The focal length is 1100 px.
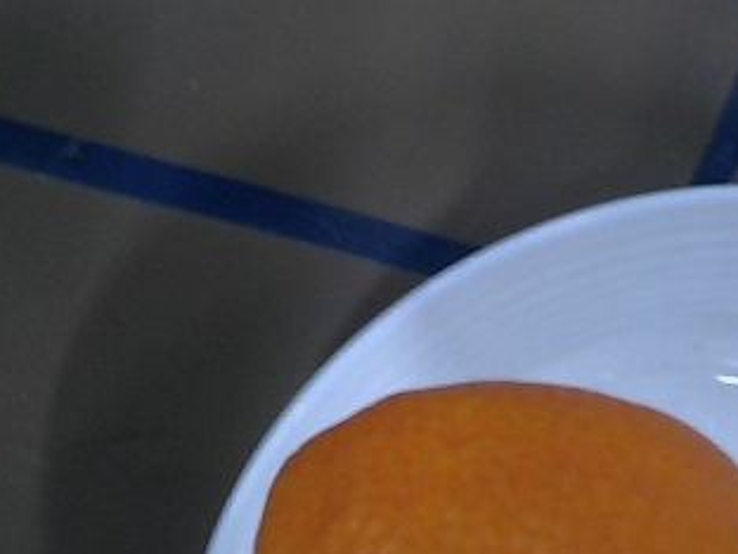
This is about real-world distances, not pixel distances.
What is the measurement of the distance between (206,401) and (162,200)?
0.160 feet

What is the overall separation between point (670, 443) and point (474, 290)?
82mm

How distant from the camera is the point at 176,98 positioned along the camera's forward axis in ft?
0.770

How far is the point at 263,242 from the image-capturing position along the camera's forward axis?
0.808ft

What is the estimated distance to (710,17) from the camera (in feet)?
0.786

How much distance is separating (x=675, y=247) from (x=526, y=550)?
11.6 centimetres

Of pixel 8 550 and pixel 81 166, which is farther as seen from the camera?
pixel 8 550

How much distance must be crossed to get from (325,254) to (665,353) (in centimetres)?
7.9

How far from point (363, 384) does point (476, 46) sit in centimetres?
7.7

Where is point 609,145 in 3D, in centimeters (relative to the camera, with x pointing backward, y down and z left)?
(-24.7, -3.0, -5.4)

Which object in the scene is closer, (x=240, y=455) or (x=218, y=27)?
(x=218, y=27)

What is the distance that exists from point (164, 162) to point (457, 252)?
0.225 ft

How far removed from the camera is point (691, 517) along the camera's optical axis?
12.9cm

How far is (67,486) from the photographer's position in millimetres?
260

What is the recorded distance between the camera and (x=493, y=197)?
0.814ft

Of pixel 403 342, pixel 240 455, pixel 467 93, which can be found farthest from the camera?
pixel 240 455

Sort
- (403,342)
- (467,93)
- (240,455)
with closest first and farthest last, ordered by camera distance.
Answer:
(403,342) → (467,93) → (240,455)

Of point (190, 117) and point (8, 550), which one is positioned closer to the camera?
point (190, 117)

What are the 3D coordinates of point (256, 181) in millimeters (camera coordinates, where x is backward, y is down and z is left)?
(-242, -21, 25)

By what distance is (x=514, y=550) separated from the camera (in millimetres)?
121

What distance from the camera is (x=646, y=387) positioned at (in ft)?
0.810

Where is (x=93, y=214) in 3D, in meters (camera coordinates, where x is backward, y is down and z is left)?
(-0.241, -0.014, 0.060)

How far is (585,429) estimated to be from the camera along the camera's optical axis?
137mm
